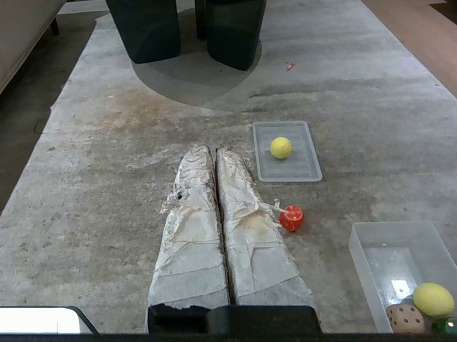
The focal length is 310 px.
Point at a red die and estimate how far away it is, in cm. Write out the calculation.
Pixel: (292, 219)
Edges: (283, 228), (299, 208)
Size in the image = √((299 − 283)² + (228 − 208)²) = 26 px
Real size ≈ 6.5 cm
Distance from the camera = focal length × real size ÷ size in the image = 310 × 6.5 ÷ 26 = 77.5 cm
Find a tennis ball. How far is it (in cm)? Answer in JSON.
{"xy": [280, 148], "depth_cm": 94.1}
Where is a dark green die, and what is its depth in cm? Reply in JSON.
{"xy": [450, 326], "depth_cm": 58.8}
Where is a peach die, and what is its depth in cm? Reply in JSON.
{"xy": [405, 319], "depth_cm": 60.7}
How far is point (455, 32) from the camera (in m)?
1.41
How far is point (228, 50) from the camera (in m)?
1.32
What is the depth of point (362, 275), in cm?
71.4
